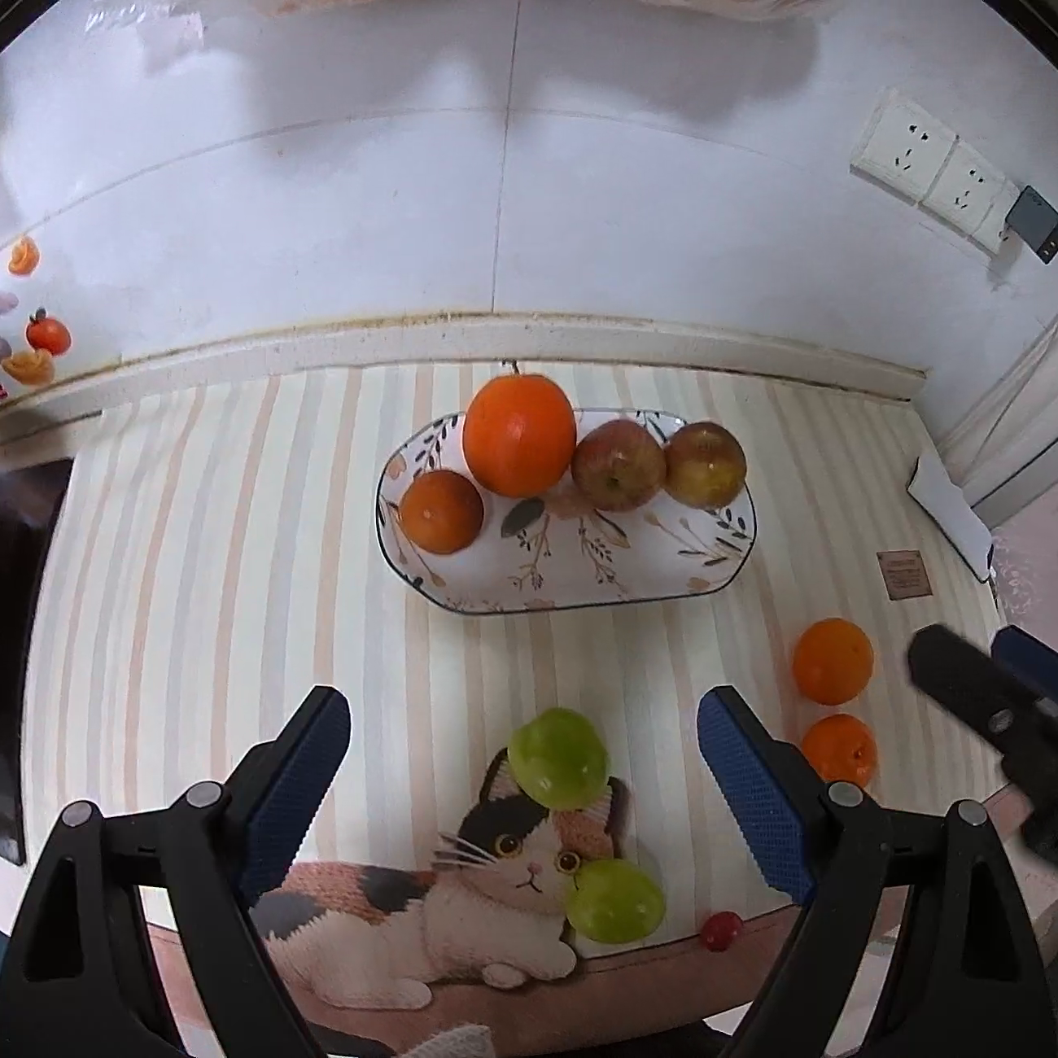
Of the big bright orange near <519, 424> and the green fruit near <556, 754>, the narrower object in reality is the green fruit.
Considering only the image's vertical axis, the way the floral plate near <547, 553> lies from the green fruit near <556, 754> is up.
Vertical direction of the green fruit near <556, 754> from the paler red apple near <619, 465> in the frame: down
